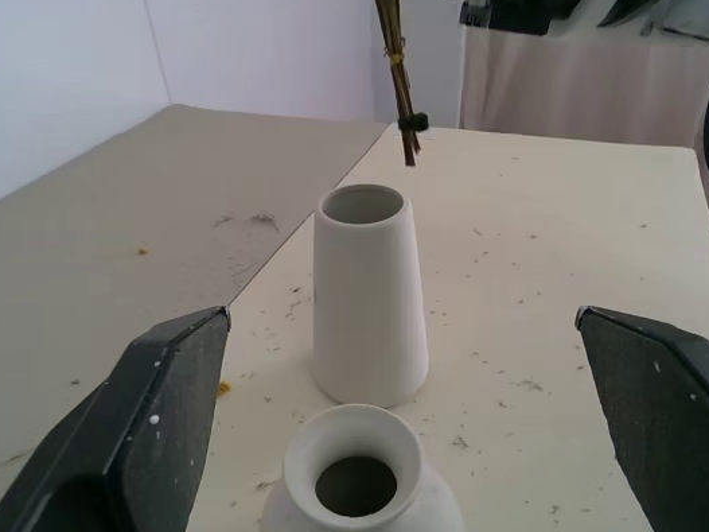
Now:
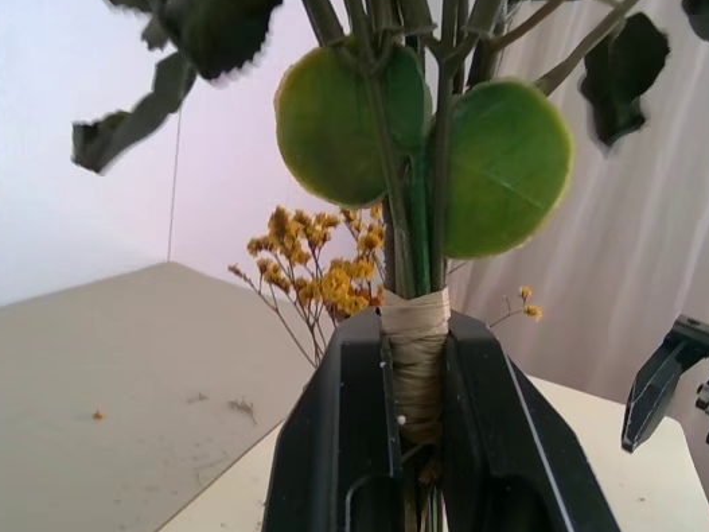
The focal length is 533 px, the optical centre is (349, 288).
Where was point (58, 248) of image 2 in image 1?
[61, 115]
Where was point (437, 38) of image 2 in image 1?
moved
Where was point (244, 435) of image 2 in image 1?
[269, 242]
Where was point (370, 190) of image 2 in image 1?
moved
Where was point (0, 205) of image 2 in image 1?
out of view
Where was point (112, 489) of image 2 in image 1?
[167, 303]
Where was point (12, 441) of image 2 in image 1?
[78, 284]
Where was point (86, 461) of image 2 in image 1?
[141, 287]
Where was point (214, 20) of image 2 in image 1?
moved
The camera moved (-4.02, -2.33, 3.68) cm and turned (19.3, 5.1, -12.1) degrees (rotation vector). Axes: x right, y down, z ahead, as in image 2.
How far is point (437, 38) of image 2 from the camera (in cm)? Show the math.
Same point in image 1: it moved, so can't triangulate
Depth ≈ 7.8 cm
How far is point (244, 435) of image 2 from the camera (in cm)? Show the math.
Same point in image 1: (269, 242)
Lens distortion: small
Corrected for the turn = (269, 242) rotated by (-19.3, -5.1, 12.1) degrees = (210, 402)
Parallax in x = 210 - 244 = -34 px
Pixels from centre = 210 - 349 = -139 px
Depth = (focal length × move right - pixels from centre × move ahead) / parallax = (533 × (-4.02) - (-139) × 3.68) / (-34) = (-2142.66 - (-511.52)) / (-34) = -1631.14 / (-34) = 48.0 cm
